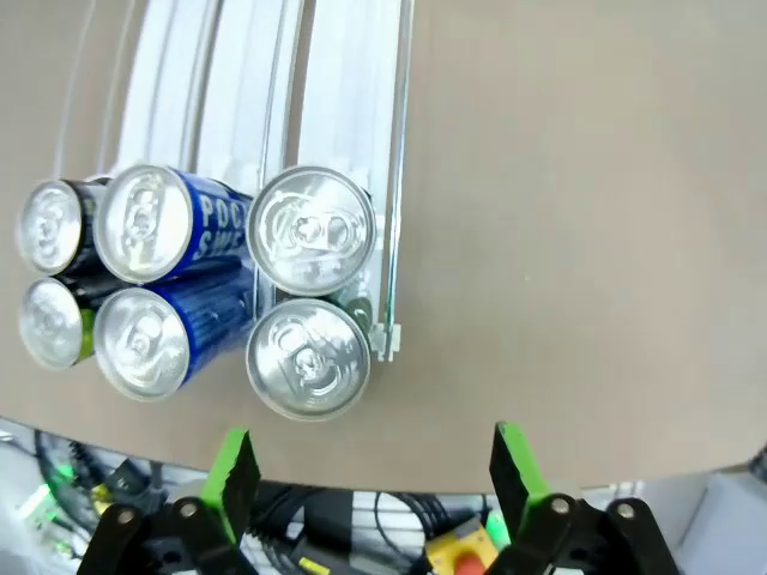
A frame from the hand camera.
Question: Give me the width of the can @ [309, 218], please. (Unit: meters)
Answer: 0.051 meters

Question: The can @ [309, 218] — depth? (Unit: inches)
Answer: 6.6 inches

